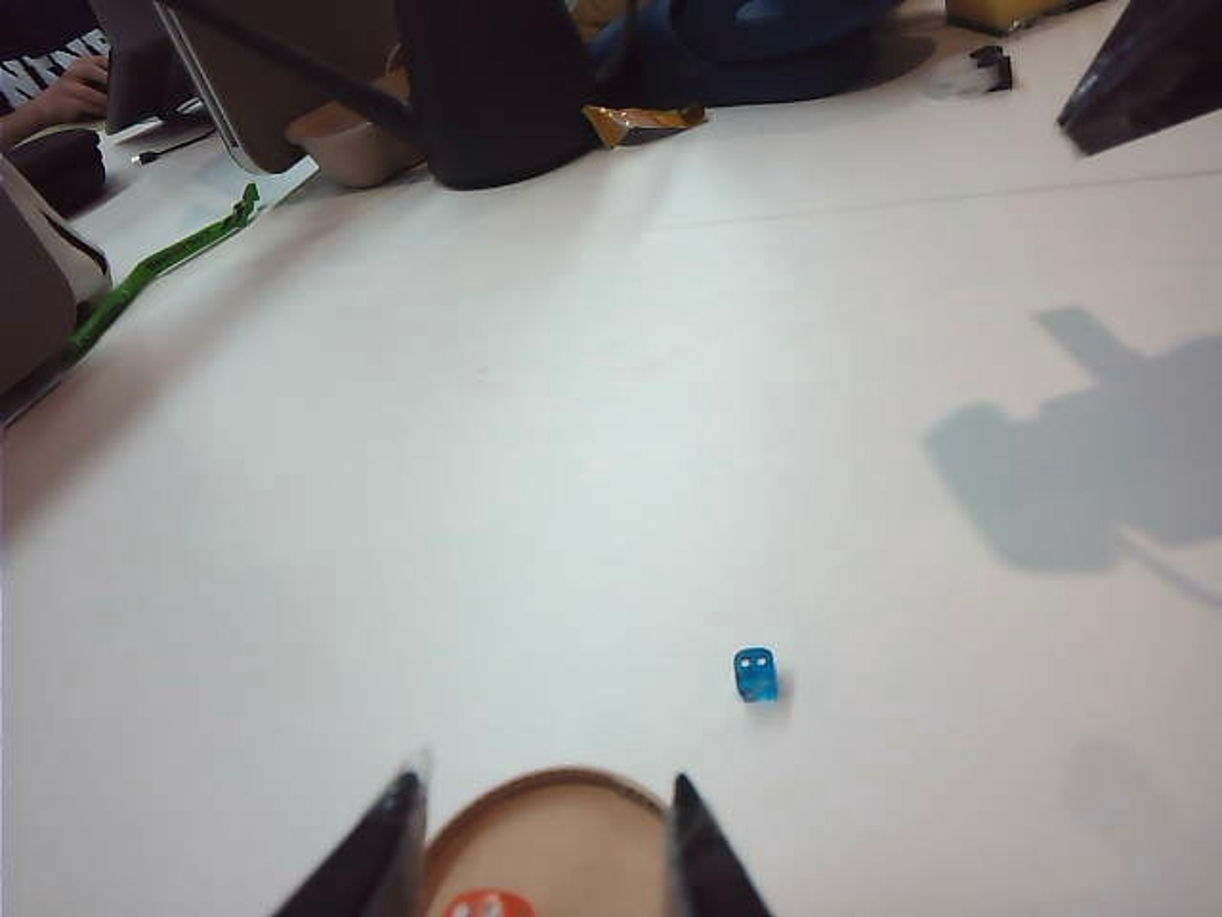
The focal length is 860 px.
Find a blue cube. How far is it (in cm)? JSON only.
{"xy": [757, 682], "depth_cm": 25.5}
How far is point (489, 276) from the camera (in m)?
0.532
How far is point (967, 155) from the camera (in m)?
0.499
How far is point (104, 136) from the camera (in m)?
1.107
